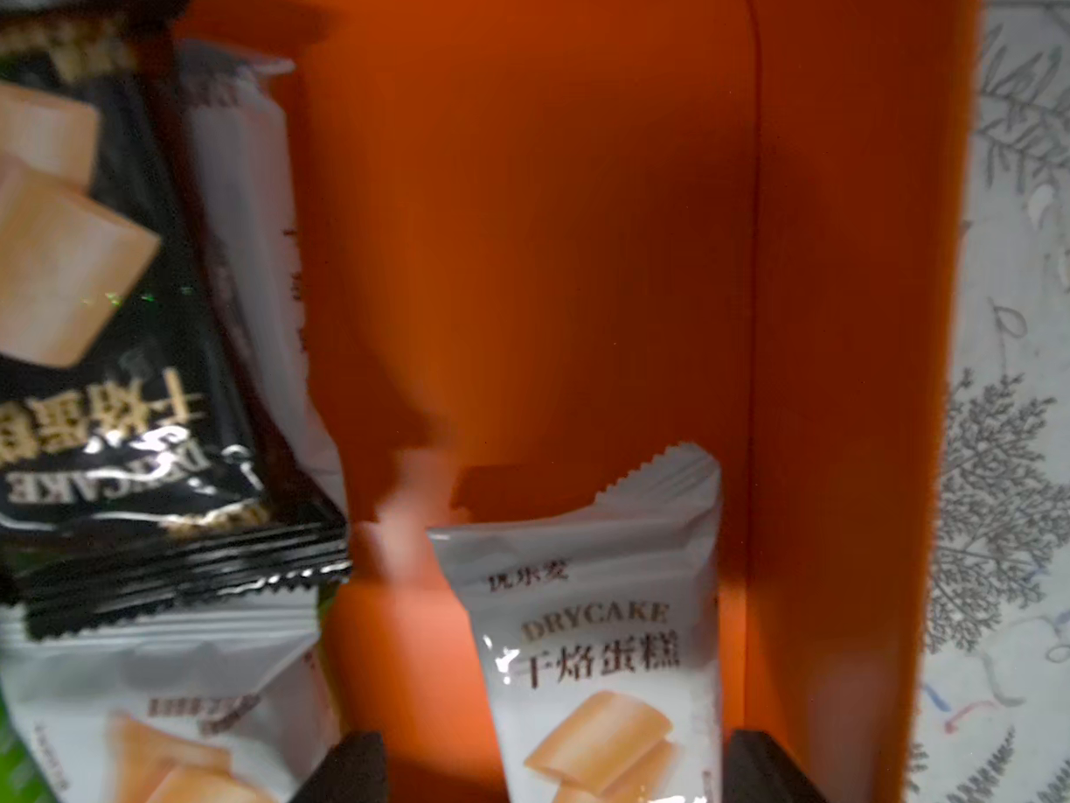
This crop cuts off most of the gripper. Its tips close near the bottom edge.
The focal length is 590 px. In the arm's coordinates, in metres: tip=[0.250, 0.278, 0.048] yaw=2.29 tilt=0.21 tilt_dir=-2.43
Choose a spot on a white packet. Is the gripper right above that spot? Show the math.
White packet: pixel (596, 676)
Spot straight below the gripper: (558, 701)
Error right in the picture ≈ 0.007 m
Error up in the picture ≈ 0.005 m
Picture right, in the arm's axes = (cos(yaw), sin(yaw)) = (cos(2.29), sin(2.29)) = (-0.659, 0.752)
Picture up, in the arm's axes = (-sin(yaw), cos(yaw)) = (-0.752, -0.659)
Move = error right × picture right + error up × picture up = 0.007 × (-0.659, 0.752) + 0.005 × (-0.752, -0.659) = (-0.008, 0.002) m
New position = tip + move = (0.250, 0.278) + (-0.008, 0.002) = (0.242, 0.280) m
Length of the move = √((-0.008)² + 0.002²) = 0.008 m
Lined up (within 0.02 m)? 0.008 < 0.02, so yes
